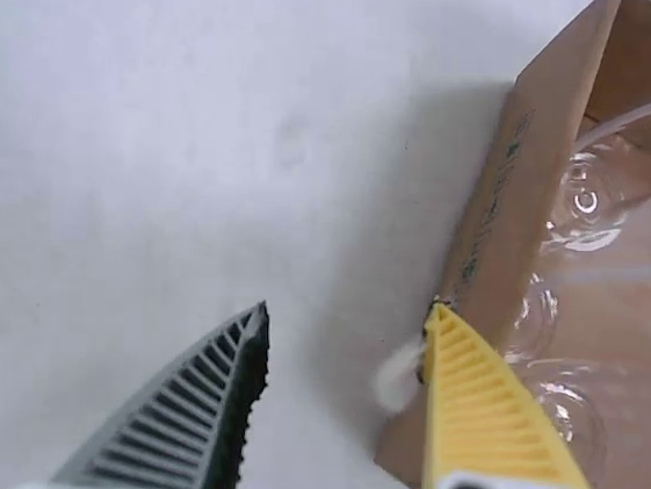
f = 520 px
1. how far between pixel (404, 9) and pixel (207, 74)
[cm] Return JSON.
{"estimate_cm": 8.2}
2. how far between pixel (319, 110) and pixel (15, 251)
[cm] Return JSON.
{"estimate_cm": 11.2}
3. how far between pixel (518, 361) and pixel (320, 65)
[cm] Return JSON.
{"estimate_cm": 12.5}
